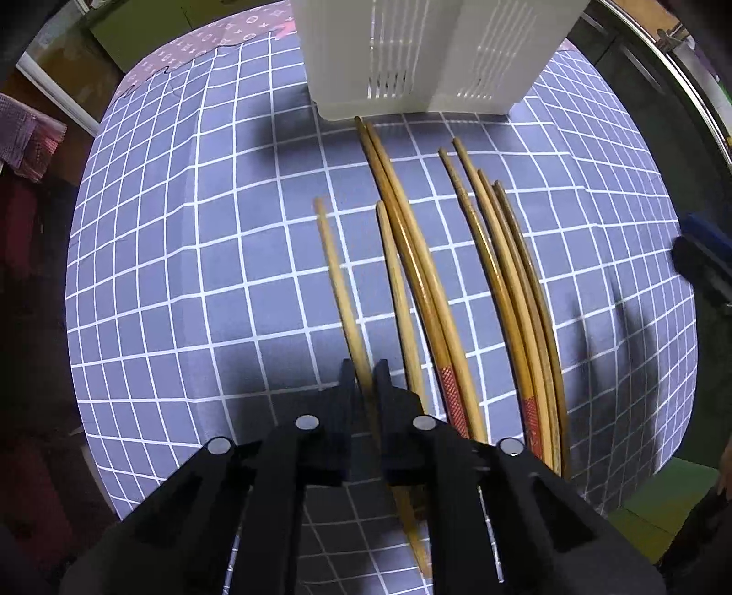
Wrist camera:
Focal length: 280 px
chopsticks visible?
yes

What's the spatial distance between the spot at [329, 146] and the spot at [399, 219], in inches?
It comes to 2.4 inches.

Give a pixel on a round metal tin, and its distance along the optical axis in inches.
I can't tell, because I don't see any round metal tin.

